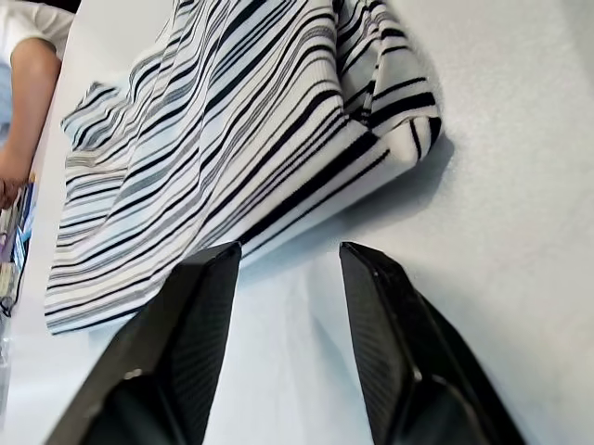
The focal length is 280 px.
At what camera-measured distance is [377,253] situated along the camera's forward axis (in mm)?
83

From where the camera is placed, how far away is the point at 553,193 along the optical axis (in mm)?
76

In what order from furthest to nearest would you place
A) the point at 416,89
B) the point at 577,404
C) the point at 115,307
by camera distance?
the point at 115,307 > the point at 416,89 > the point at 577,404

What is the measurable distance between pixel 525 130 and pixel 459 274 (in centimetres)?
4.7

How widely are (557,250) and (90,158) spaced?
1.246ft

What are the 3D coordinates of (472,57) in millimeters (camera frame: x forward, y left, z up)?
(93, -58, 60)

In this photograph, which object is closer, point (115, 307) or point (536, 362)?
point (536, 362)

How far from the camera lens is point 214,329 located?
76 millimetres

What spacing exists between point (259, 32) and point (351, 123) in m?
0.091

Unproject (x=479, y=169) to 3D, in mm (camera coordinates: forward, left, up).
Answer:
(88, -56, 22)

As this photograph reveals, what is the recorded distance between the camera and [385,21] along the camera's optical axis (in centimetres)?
10.7

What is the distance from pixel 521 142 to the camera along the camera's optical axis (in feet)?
0.271

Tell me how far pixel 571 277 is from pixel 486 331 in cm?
2.5

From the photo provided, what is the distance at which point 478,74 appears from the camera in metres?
0.092

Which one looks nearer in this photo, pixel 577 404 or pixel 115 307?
pixel 577 404

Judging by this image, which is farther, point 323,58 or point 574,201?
point 323,58

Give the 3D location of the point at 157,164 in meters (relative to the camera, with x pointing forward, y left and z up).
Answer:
(0.208, 0.105, 0.054)

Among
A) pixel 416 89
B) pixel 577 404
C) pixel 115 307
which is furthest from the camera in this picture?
pixel 115 307

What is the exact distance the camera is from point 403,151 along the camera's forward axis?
9.0 cm

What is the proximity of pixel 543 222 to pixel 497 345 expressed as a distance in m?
0.036

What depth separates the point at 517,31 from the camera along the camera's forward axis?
8.7 centimetres

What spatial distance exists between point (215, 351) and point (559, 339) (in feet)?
0.292

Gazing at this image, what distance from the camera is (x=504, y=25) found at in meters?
0.089
